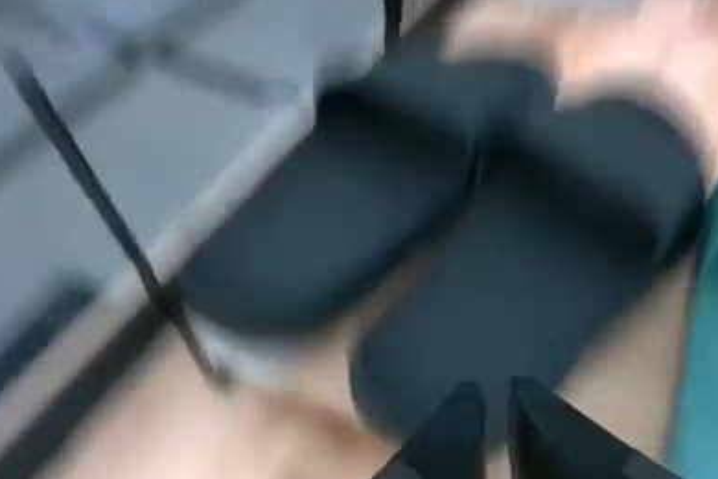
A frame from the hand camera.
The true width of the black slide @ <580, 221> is 0.076 m.
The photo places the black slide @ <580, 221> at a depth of 0.264 m.
